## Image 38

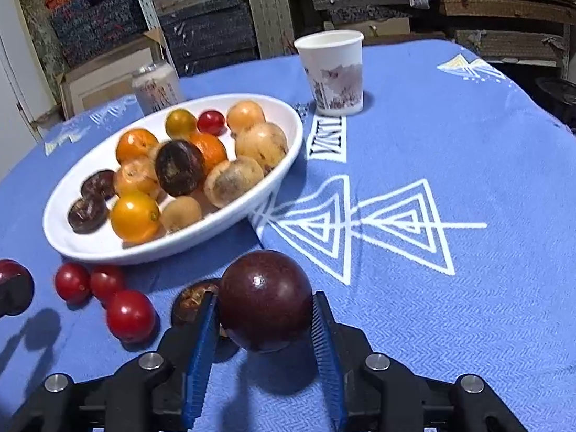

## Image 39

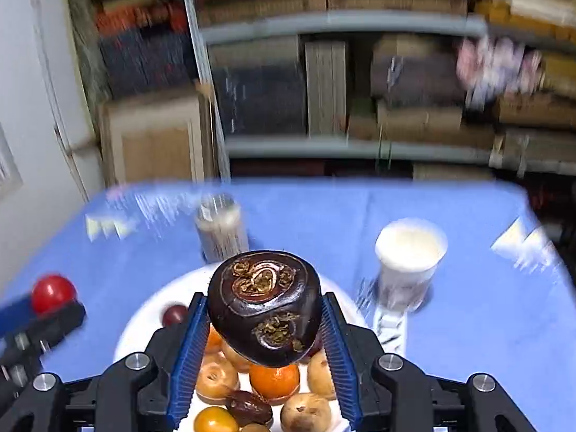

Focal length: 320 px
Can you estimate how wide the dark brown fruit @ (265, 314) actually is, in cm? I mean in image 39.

My estimate is 4.1cm.

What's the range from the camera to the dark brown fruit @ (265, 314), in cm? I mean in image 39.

10.6cm.

